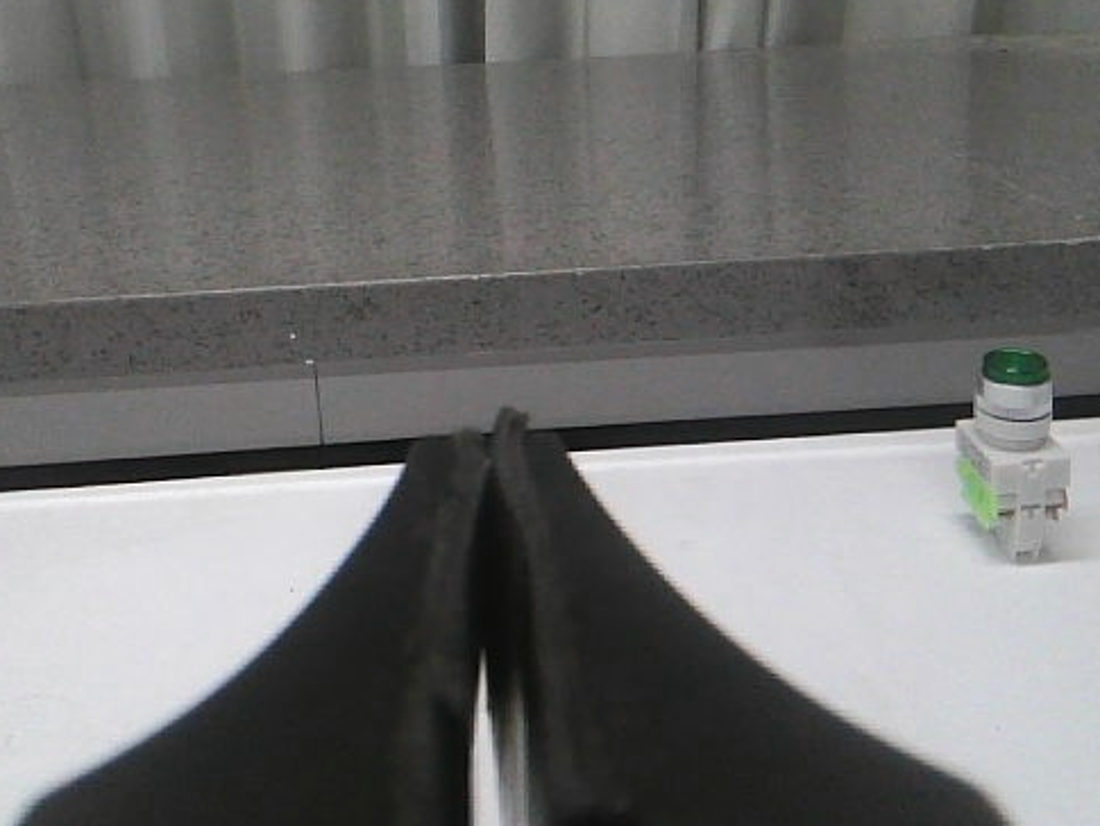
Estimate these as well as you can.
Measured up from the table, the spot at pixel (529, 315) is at 7.5 cm.
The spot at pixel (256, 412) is 2.8 cm above the table.
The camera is 27.4 cm above the table.
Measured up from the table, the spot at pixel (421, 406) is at 2.5 cm.
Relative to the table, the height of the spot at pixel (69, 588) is 0.0 cm.
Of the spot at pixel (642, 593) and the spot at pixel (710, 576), the spot at pixel (710, 576) is lower.
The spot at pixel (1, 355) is 7.2 cm above the table.
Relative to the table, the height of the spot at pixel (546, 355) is 5.0 cm.
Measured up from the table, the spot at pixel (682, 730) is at 22.5 cm.
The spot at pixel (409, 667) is 22.4 cm above the table.
